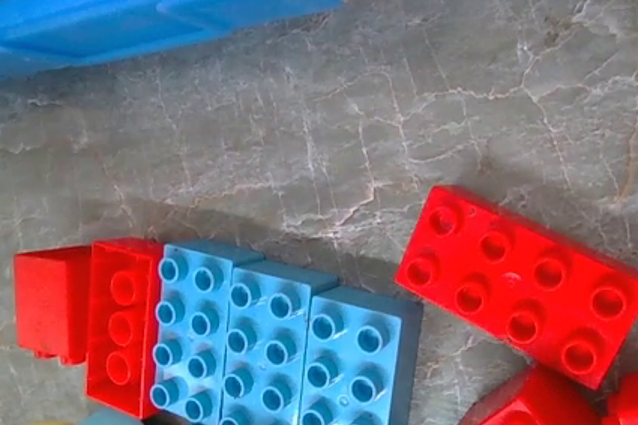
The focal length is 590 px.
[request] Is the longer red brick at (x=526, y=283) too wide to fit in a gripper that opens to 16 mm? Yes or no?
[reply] yes
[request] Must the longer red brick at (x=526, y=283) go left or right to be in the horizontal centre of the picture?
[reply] left
